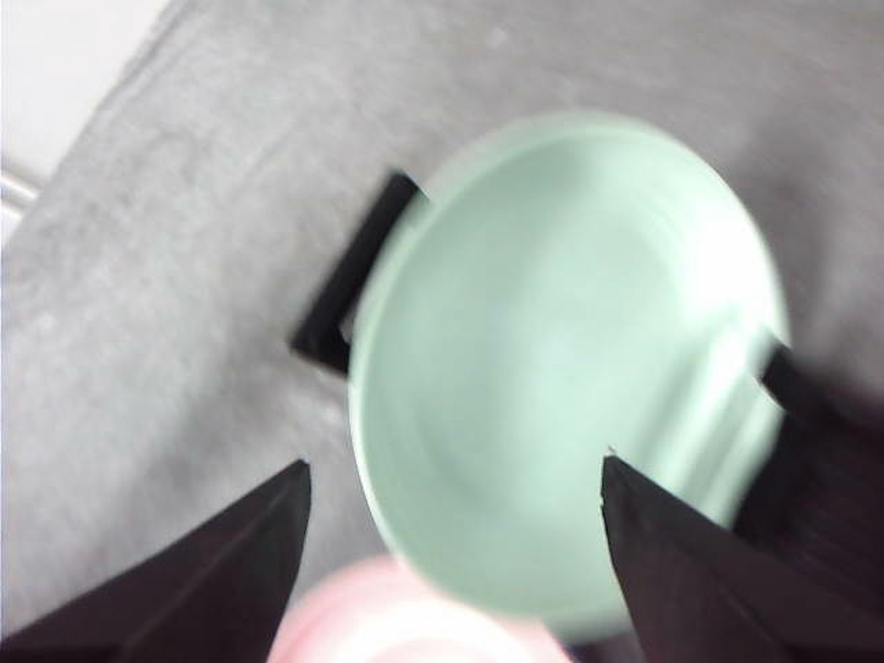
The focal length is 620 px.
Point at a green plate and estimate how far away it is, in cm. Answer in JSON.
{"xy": [567, 359], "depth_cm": 27.1}
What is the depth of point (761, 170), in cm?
34.0
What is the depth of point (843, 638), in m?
0.066
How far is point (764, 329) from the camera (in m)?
0.263
